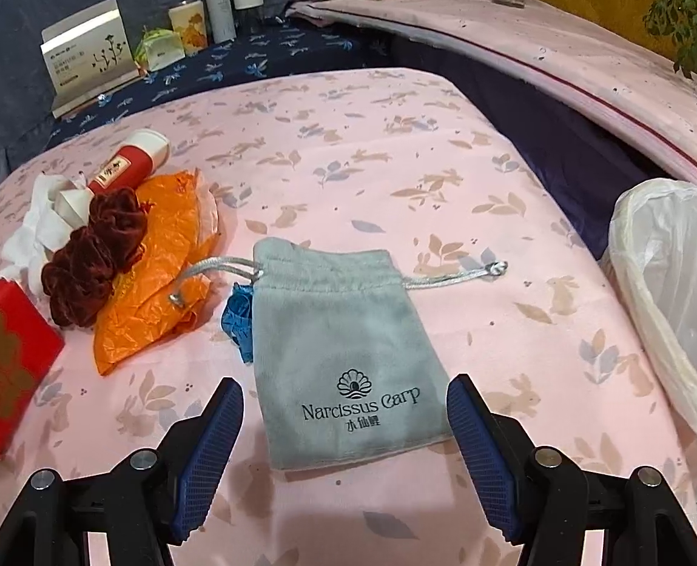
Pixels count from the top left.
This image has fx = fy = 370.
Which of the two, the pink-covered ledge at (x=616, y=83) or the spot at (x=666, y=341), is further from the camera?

The pink-covered ledge at (x=616, y=83) is further away.

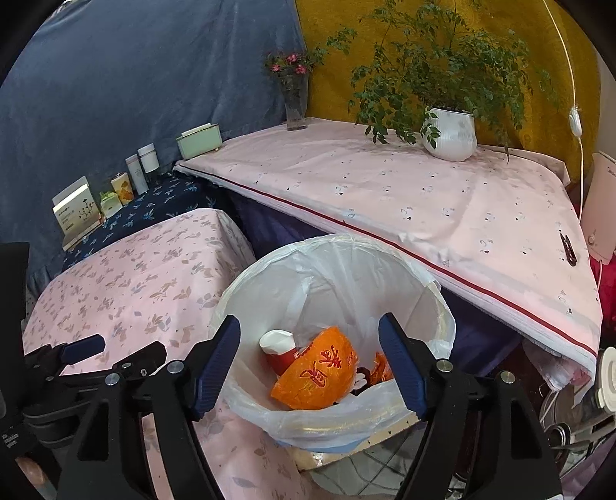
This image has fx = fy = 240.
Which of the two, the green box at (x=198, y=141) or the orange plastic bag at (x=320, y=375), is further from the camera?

The green box is further away.

